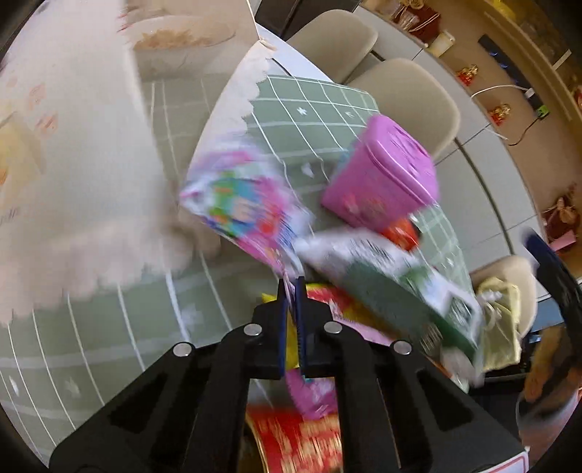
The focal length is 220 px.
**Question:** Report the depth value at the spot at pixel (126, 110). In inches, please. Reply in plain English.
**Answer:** The spot at pixel (126, 110) lies at roughly 3.3 inches from the camera.

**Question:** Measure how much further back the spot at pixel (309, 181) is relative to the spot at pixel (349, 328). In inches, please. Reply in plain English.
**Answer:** The distance from the camera to the spot at pixel (309, 181) exceeds that to the spot at pixel (349, 328) by 5.7 inches.

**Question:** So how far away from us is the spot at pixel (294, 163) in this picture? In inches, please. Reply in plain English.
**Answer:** The distance between the lens and the spot at pixel (294, 163) is 8.7 inches.

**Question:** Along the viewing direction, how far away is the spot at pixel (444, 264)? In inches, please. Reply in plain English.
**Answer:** The spot at pixel (444, 264) appears at a camera distance of 10.8 inches.

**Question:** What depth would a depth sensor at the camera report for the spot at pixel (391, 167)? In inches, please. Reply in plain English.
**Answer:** The spot at pixel (391, 167) sits 5.5 inches from the camera.

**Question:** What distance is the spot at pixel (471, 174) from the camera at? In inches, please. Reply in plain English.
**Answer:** Looking through the camera, the spot at pixel (471, 174) is about 26.6 inches away.

